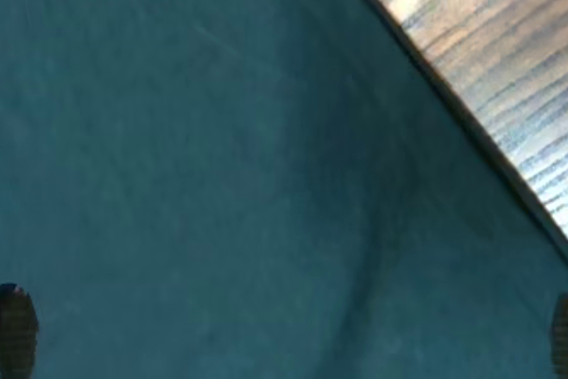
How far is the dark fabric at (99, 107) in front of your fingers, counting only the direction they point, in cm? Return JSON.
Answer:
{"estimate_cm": 12.0}
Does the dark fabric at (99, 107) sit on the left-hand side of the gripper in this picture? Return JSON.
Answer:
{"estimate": true}
